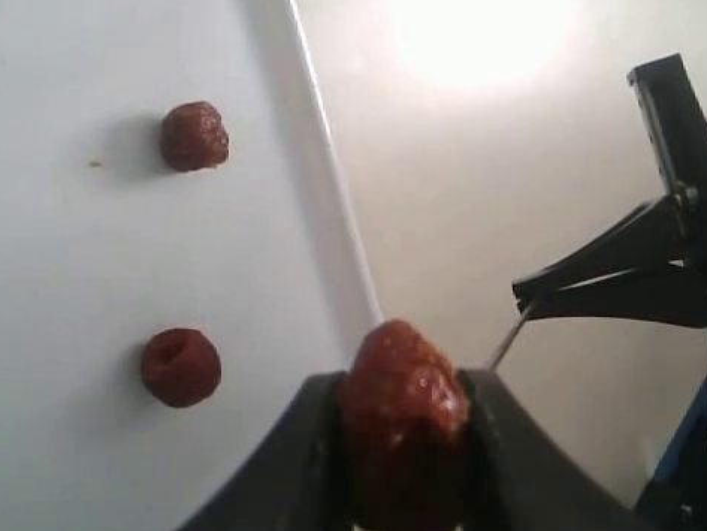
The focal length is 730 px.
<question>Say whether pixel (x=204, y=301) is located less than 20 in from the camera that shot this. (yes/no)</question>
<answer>Yes</answer>
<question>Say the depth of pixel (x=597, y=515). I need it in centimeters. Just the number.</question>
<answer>7.5</answer>
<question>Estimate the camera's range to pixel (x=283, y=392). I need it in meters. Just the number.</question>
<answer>0.313</answer>
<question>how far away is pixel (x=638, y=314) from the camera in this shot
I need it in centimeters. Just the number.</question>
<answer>26.8</answer>
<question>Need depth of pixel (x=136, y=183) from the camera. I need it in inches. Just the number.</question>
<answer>10.2</answer>
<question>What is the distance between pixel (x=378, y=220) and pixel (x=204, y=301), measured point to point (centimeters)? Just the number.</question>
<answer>10.8</answer>
